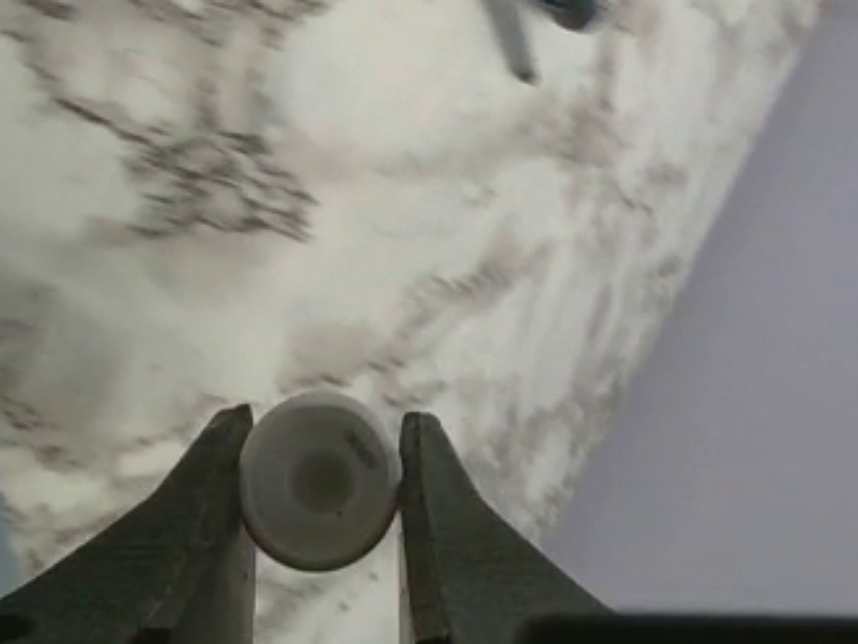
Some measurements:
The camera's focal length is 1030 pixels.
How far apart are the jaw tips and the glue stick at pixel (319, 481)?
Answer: 1.1 inches
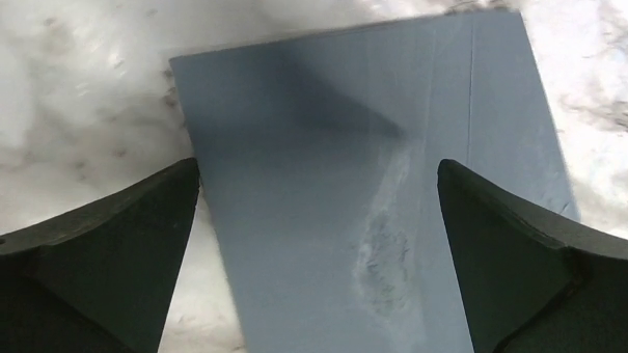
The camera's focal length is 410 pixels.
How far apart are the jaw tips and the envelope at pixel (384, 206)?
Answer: 1.8 inches
